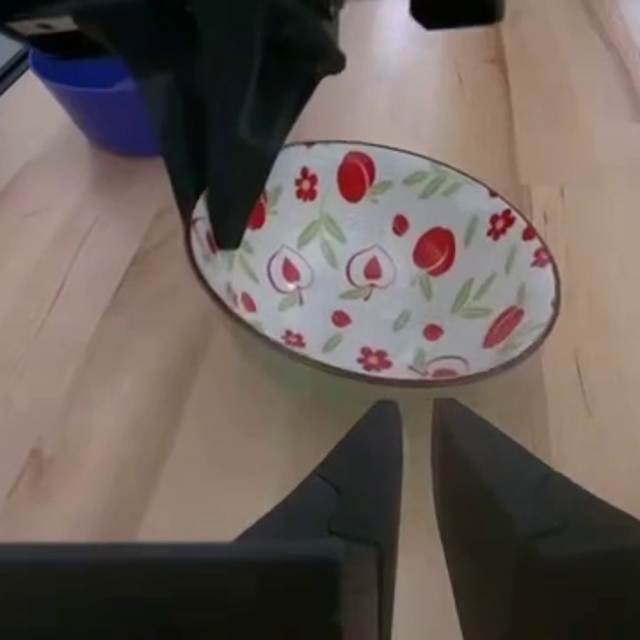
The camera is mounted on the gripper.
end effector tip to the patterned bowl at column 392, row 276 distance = 4.8 inches
